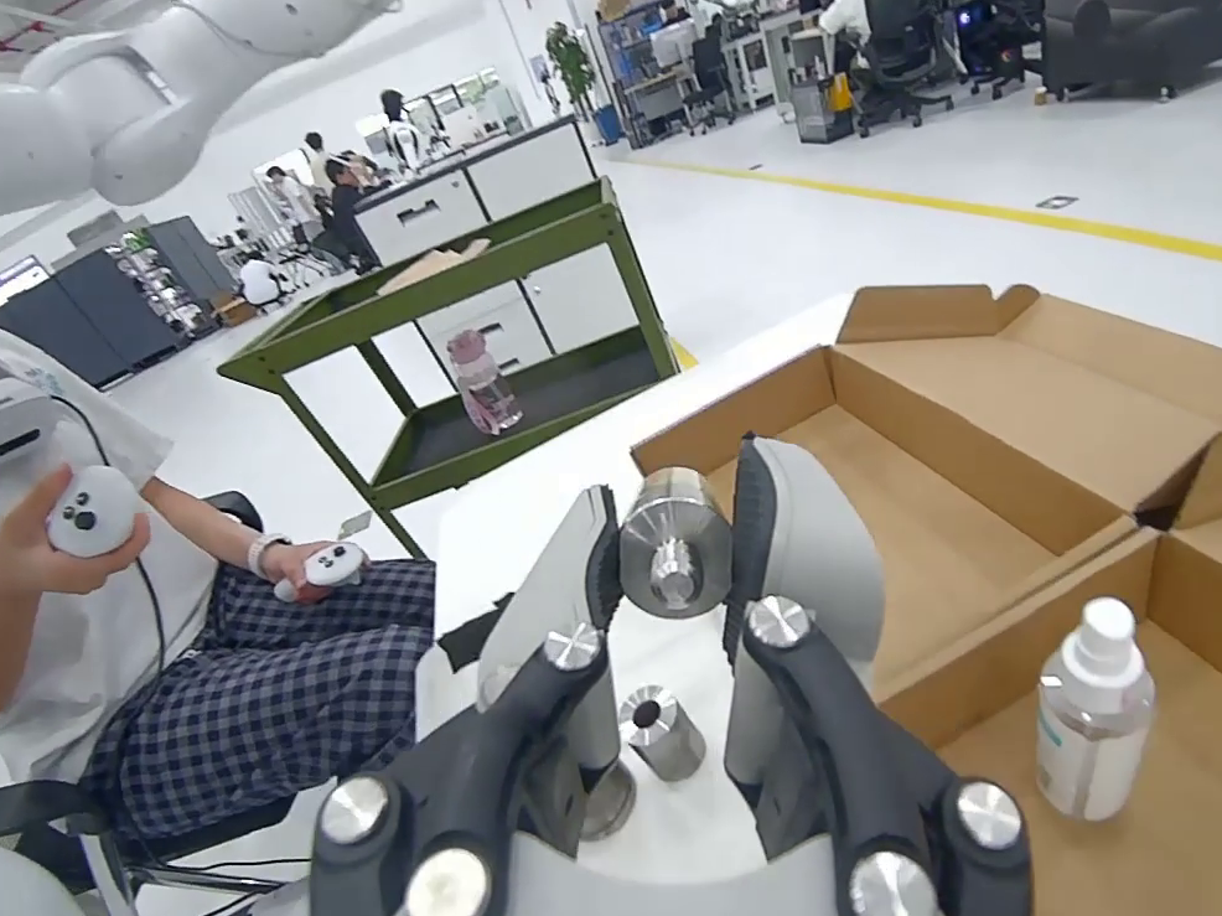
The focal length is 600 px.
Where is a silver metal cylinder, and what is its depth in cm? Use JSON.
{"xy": [653, 724], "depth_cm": 34.2}
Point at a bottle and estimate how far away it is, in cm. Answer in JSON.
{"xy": [1094, 692], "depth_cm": 20.4}
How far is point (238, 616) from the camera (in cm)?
72.8
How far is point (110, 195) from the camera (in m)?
0.479
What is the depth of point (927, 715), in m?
0.295
